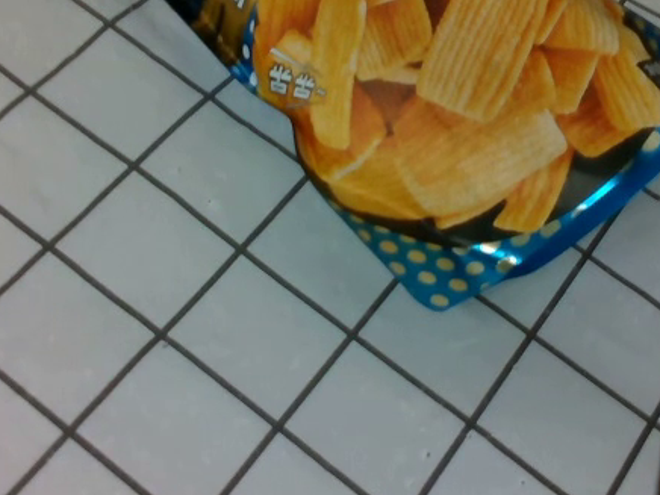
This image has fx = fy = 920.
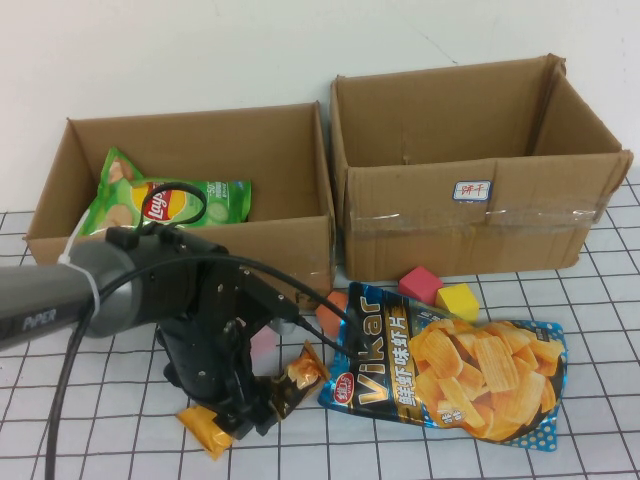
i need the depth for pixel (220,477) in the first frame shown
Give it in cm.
27.8

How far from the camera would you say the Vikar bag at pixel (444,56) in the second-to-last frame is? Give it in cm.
29.8

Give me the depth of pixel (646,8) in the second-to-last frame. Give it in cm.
37.9

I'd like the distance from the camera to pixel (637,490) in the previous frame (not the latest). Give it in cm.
29.2

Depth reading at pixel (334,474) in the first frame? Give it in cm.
28.2

